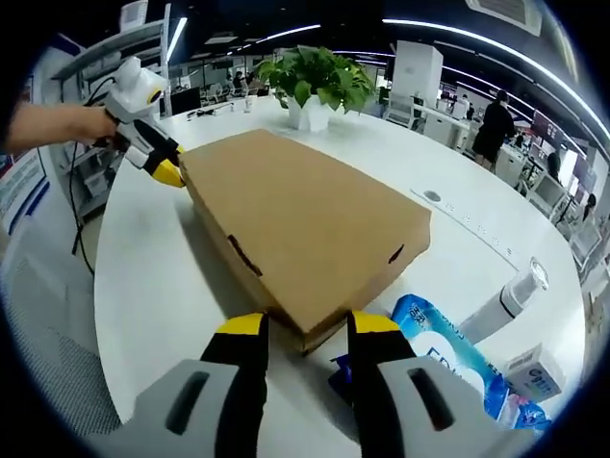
The point at [369, 251] is how far from the camera?
around 0.122 m
So how far is the point at [269, 123] from the point at [424, 103]?
around 5.057 m
Find the depth of the point at [187, 87].
around 4.153 m
